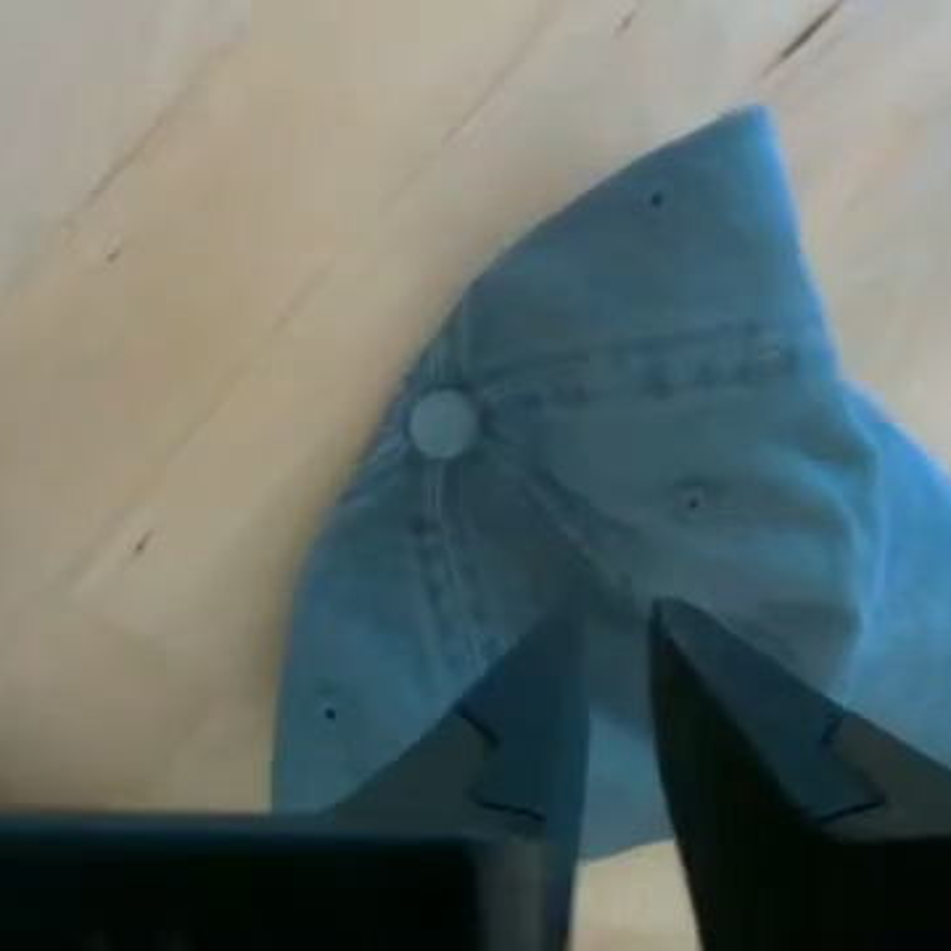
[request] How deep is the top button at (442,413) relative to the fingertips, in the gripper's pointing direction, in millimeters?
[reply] 79 mm
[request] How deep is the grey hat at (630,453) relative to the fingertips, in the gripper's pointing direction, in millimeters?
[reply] 80 mm
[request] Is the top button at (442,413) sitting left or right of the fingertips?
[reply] left
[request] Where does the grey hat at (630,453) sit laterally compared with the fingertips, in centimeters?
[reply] right 1.5 cm
